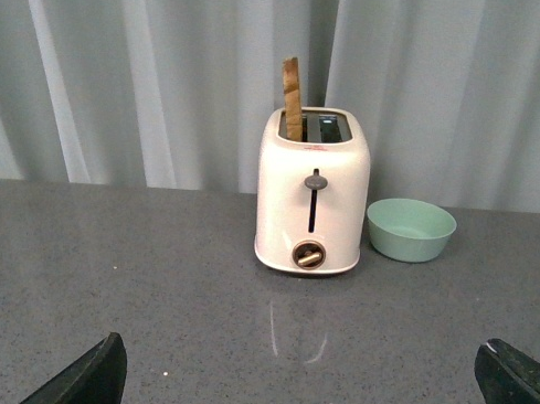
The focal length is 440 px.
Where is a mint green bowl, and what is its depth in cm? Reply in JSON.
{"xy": [411, 241], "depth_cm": 56.8}
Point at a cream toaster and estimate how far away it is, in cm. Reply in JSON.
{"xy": [314, 180], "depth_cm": 46.1}
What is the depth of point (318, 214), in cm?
49.5
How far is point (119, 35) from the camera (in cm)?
66.4
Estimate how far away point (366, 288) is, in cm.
54.6
